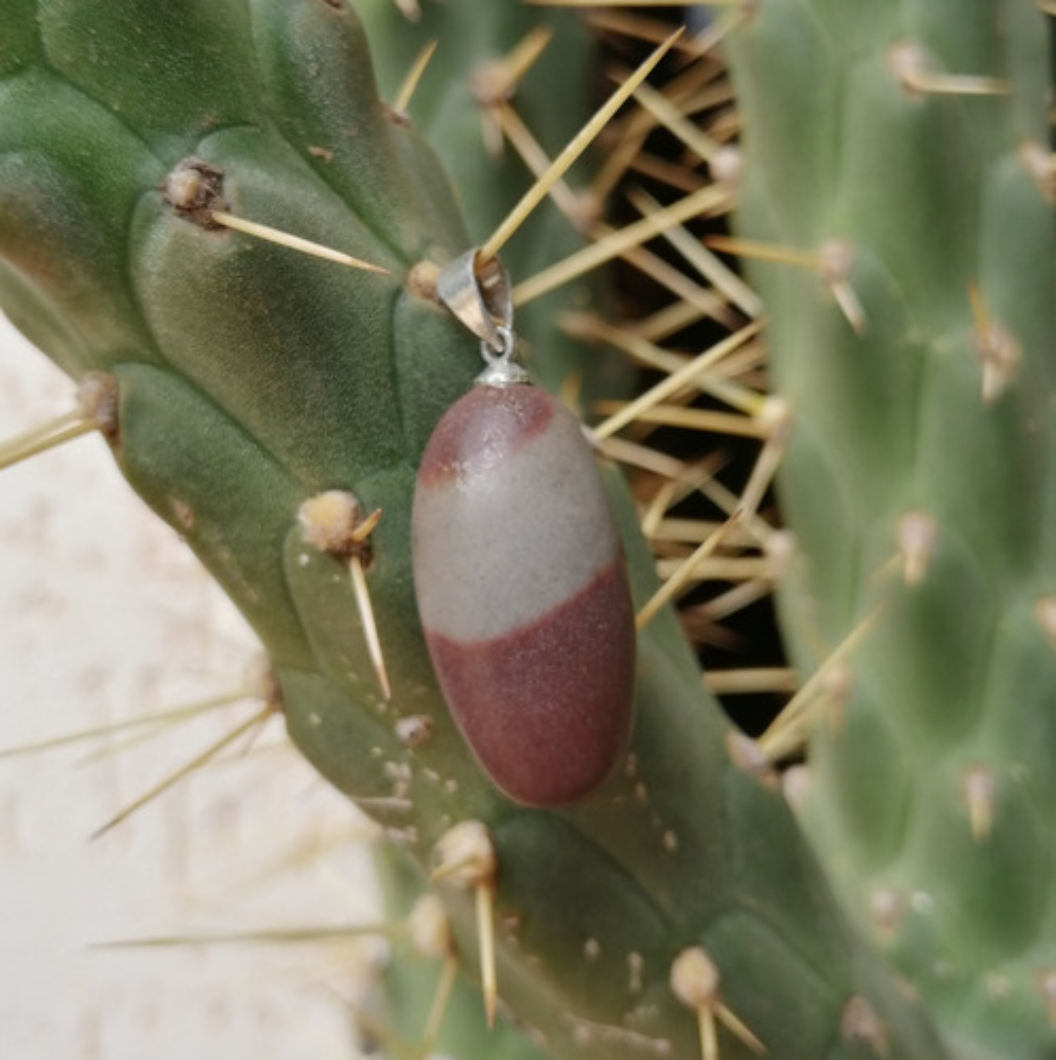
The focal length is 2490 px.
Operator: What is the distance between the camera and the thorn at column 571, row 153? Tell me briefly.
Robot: Approximately 179 millimetres.
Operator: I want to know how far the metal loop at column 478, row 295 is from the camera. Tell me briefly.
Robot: About 176 millimetres.
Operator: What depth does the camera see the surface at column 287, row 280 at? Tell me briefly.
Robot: Close to 173 millimetres.
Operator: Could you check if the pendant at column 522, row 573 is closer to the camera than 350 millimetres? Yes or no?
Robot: Yes.
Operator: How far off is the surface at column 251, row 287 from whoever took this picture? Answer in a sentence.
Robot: Its depth is about 171 millimetres.
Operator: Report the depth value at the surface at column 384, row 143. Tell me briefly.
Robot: 181 millimetres, roughly.
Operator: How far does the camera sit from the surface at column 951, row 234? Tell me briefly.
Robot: Close to 233 millimetres.
